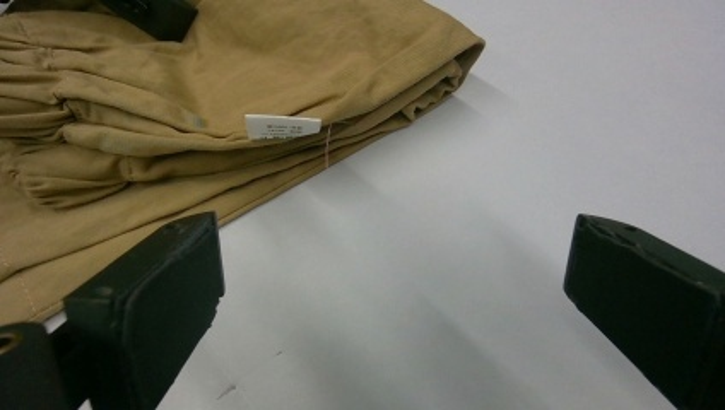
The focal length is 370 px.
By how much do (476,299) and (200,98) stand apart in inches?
5.92

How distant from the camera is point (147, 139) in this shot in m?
0.137

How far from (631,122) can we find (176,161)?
0.685ft

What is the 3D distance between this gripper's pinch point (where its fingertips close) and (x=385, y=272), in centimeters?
3.2

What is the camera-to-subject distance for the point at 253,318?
0.129 m

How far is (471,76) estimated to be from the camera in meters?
0.197

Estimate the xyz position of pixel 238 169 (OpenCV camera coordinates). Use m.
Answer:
(-0.052, -0.014, 0.156)

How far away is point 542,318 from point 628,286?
65mm

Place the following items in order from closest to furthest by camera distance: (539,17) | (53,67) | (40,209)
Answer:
(40,209) < (53,67) < (539,17)

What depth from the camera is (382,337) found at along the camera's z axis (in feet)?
0.414

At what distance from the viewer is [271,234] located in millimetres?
147

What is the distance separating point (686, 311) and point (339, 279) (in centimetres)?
9.9

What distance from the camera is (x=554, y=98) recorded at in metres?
0.188

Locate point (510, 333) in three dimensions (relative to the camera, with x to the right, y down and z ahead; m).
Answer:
(0.051, 0.044, 0.127)

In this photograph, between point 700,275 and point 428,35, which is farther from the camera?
point 428,35

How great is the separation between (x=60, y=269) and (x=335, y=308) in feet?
0.314

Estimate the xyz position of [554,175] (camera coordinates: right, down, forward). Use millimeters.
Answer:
(84, -13, 162)

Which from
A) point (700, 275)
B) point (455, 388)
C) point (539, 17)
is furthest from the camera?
point (539, 17)

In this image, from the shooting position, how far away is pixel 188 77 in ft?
0.595

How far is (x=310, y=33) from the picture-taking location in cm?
17.9

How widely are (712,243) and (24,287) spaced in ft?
0.820

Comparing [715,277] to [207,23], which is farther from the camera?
[207,23]

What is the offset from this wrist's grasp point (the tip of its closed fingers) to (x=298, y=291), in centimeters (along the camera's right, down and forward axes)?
(-3.2, 2.5, 2.2)

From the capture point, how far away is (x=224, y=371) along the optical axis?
0.120 metres

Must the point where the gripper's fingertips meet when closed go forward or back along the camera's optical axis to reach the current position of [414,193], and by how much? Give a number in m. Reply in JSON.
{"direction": "forward", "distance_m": 0.045}

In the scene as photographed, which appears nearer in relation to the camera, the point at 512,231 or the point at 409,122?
the point at 512,231

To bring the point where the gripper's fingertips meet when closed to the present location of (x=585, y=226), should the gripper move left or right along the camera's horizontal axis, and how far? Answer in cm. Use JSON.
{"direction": "right", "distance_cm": 4.0}
